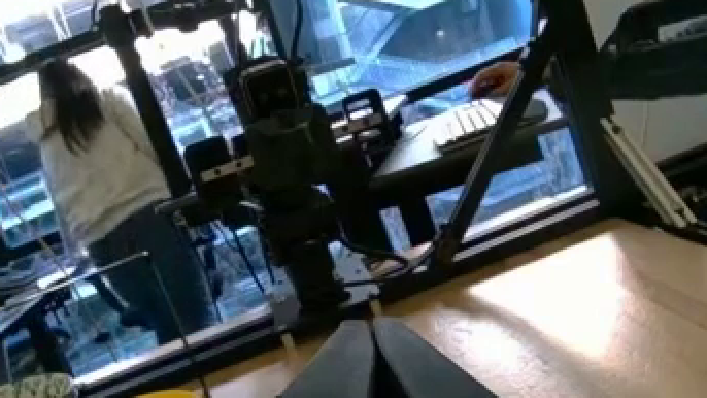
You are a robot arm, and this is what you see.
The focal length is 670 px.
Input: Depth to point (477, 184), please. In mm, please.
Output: Around 793 mm.
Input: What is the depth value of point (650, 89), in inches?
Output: 33.1 in from the camera.
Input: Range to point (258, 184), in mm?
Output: Its depth is about 605 mm.
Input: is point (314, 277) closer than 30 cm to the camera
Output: no
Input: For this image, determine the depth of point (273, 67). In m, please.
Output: It's roughly 0.630 m from the lens.
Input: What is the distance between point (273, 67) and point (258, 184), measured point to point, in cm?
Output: 11.4 cm or so.
